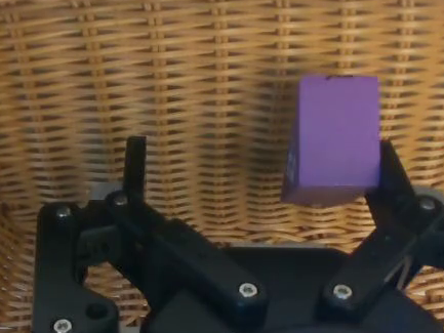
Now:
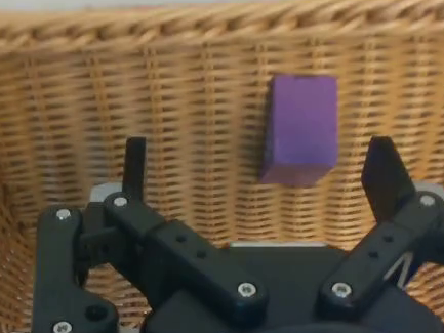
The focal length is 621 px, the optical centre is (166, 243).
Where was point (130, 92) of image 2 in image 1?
[130, 55]
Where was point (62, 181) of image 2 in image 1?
[51, 159]
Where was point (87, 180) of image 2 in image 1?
[80, 158]
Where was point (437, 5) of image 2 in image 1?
out of view
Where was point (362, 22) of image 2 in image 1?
out of view
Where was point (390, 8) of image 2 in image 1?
out of view
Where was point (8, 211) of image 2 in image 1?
out of view
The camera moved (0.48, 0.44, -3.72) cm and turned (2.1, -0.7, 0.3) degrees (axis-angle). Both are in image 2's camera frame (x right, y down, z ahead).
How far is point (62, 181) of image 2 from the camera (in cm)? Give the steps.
In image 1: (51, 159)
Lens distortion: small
Without the rotation = (51, 159) rotated by (-2.1, 0.7, -0.3) degrees = (59, 183)
Parallax in x = 59 - 62 = -3 px, too small to triangulate
Estimated depth ≈ 32.9 cm
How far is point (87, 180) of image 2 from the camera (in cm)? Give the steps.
In image 1: (80, 158)
Lens distortion: small
Without the rotation = (80, 158) rotated by (-2.1, 0.7, -0.3) degrees = (88, 182)
Parallax in y = 182 - 180 = 2 px, too small to triangulate
Estimated depth ≈ 32.8 cm
